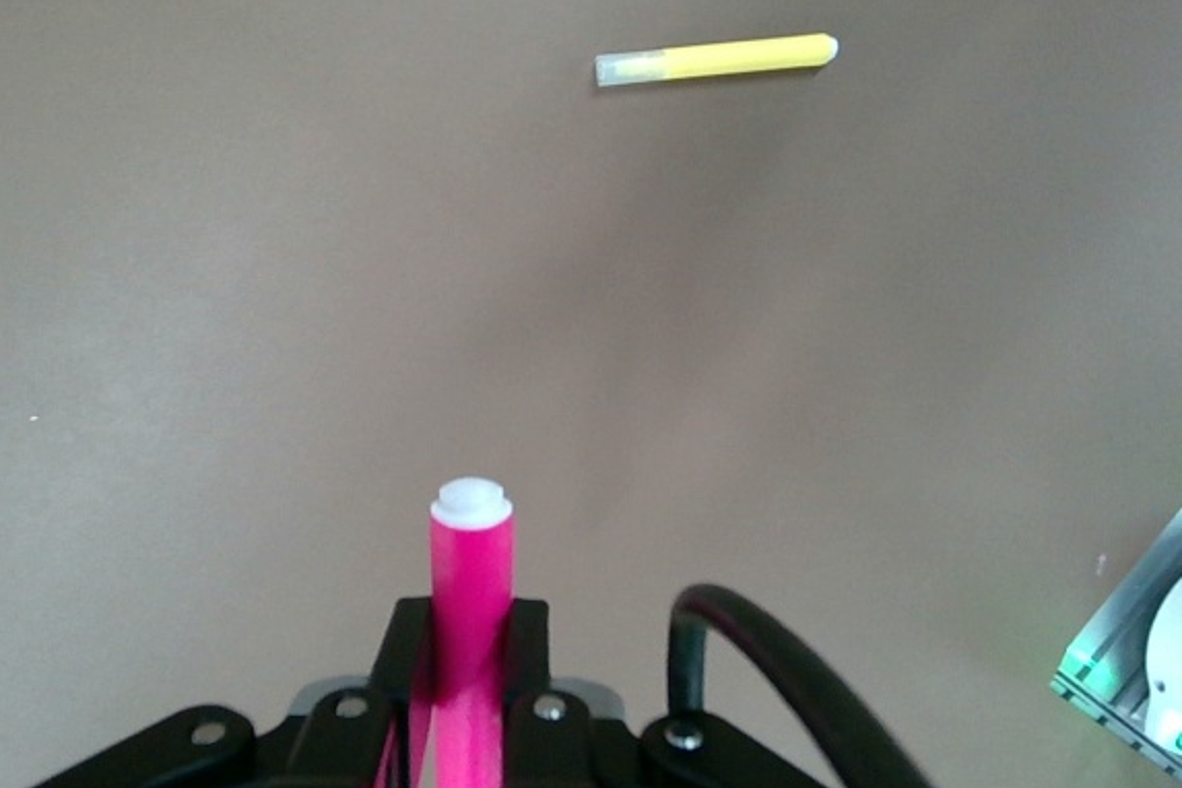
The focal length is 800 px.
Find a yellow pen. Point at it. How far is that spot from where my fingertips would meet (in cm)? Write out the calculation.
Where the fingertips would meet: pixel (474, 648), depth ≈ 16.4 cm
Yellow pen: pixel (799, 50), depth ≈ 42.5 cm
Ahead = object depth − fingertip depth = 42.5 − 16.4 = 26.1 cm
Right of the fingertips ≈ 15.7 cm
Down from the fingertips ≈ -22.4 cm
Distance = √(ahead² + right² + down²) = √(26.1² + 15.7² + (-22.4)²) = 37.8 cm
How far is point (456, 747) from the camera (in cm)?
15.1
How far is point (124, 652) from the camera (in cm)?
44.0
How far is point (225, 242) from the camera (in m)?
0.408
